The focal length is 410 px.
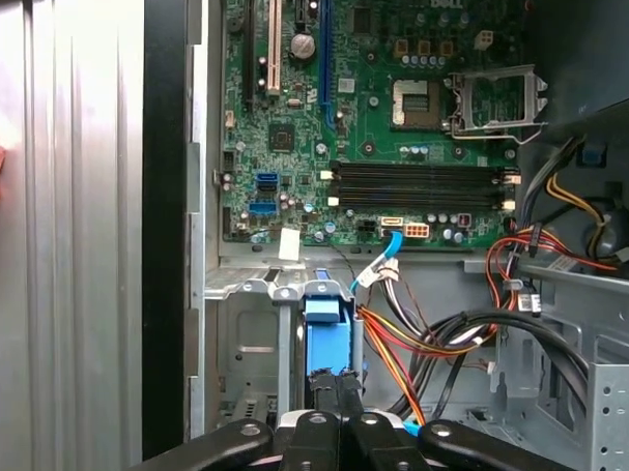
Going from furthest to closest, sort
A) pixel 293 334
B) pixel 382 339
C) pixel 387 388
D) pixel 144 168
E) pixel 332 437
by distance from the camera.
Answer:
1. pixel 387 388
2. pixel 382 339
3. pixel 293 334
4. pixel 144 168
5. pixel 332 437

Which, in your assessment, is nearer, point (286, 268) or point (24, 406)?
point (286, 268)

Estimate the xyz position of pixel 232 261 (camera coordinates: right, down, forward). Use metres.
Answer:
(-0.069, 0.022, 0.345)

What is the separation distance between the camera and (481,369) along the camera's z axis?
35.8cm

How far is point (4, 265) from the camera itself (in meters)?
0.349

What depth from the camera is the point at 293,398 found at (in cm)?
20.8

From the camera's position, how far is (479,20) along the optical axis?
33.7cm

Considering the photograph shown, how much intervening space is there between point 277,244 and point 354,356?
0.154 meters

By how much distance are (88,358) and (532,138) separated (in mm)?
426

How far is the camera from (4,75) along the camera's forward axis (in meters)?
0.345

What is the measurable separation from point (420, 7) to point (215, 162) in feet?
0.688

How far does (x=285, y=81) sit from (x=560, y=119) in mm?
211

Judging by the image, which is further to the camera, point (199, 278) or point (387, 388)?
point (387, 388)

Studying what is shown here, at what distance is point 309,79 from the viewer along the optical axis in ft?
1.103

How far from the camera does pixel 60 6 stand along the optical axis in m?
0.344

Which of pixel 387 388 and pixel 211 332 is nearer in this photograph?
pixel 211 332

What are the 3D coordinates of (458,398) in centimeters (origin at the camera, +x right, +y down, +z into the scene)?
(12.7, 14.4, 36.0)

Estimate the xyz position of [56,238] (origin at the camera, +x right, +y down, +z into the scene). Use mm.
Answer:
(-224, 3, 350)

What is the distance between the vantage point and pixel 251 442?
0.322 ft

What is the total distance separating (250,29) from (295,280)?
21.8 cm

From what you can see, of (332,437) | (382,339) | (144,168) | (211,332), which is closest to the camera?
(332,437)

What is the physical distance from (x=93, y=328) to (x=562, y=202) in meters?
0.422

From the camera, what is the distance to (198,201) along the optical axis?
188mm
